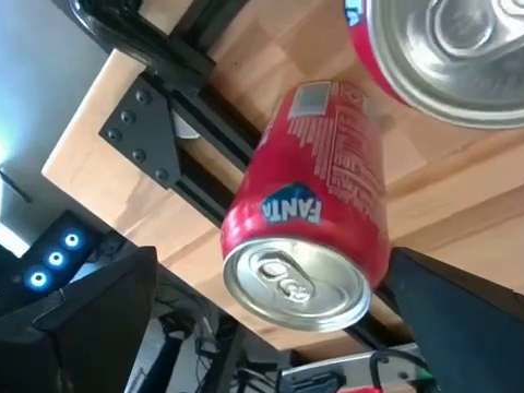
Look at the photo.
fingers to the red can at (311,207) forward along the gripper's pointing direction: 0.9 cm.
